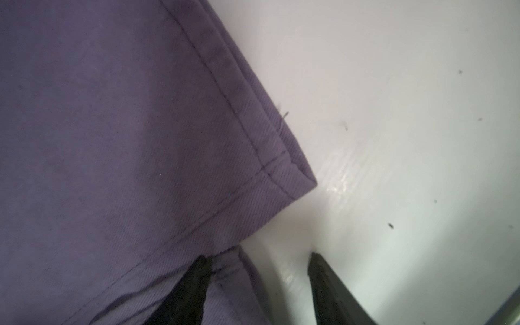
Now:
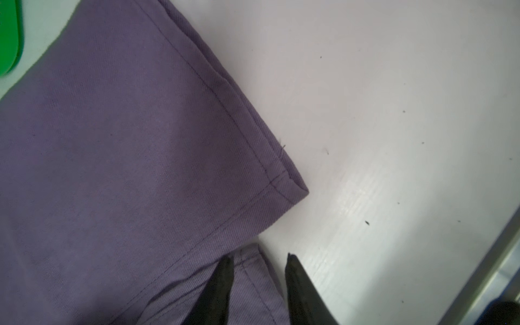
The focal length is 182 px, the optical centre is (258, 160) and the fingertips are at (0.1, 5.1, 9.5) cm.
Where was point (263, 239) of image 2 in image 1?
[247, 246]
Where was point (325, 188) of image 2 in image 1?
[340, 176]
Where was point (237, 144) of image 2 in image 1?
[215, 109]
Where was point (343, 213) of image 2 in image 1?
[361, 212]
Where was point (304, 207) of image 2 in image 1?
[308, 205]
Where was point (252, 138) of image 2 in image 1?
[237, 100]
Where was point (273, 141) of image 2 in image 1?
[269, 106]
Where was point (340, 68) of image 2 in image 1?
out of view
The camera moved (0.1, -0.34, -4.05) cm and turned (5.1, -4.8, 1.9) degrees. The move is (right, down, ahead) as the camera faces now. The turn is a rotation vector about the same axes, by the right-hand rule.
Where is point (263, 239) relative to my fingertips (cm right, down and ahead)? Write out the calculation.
Same point in image 1: (247, 246)
Lens distortion: small
Corrected for the turn = (247, 246) rotated by (-5.1, 4.8, -1.9) degrees = (265, 267)
Parallax in y = 267 - 239 = 28 px
Pixels from centre = 267 - 160 = 107 px
Depth = (focal length * move down - pixels from centre * move ahead) / parallax = (182 * (-0.34) - 107 * (-4.05)) / 28 = (-61.88 - (-433.35)) / 28 = 371.47 / 28 = 13.3 cm
Right of the camera ≈ 0.4 cm
Down from the camera ≈ 5.3 cm
Offset = (right, down, depth) - fingertips = (0.4, 5.3, 13.3) - (0.1, 5.1, 9.5) = (0.3, 0.2, 3.8) cm
If I closed now, would that point be between the fingertips? no
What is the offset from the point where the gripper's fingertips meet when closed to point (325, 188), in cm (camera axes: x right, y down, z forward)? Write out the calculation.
Same point in image 1: (340, 176)
Lens distortion: small
Corrected for the turn = (340, 176) rotated by (-5.1, 4.8, -1.9) degrees = (361, 190)
Parallax in x = 361 - 325 = 36 px
Pixels from centre = 361 - 258 = 103 px
Depth = (focal length * move right - pixels from centre * move ahead) / parallax = (182 * 0.1 - 103 * (-4.05)) / 36 = (18.2 - (-417.15)) / 36 = 435.35 / 36 = 12.1 cm
Right of the camera ≈ 4.5 cm
Down from the camera ≈ 1.7 cm
Offset = (right, down, depth) - fingertips = (4.5, 1.7, 12.1) - (0.1, 5.1, 9.5) = (4.4, -3.4, 2.6) cm
If I closed now, would that point be between the fingertips? no
